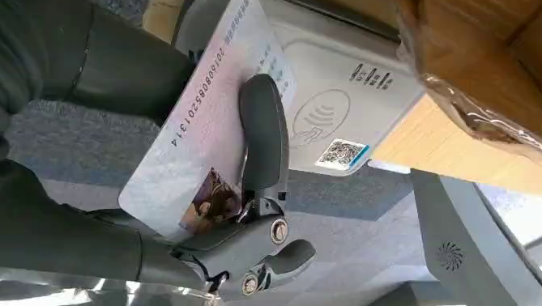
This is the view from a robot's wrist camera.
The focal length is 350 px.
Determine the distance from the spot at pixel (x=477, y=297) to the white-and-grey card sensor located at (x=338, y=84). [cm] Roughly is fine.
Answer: 122
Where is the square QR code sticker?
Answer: The QR code sticker is on the flat, light grey device with the contactless wave symbol.
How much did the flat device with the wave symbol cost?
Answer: Can't tell from the photo.
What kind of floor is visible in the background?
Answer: A grey, carpet-like floor.
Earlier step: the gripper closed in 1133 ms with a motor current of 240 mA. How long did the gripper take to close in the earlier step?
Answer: The gripper took 1133 ms to close.
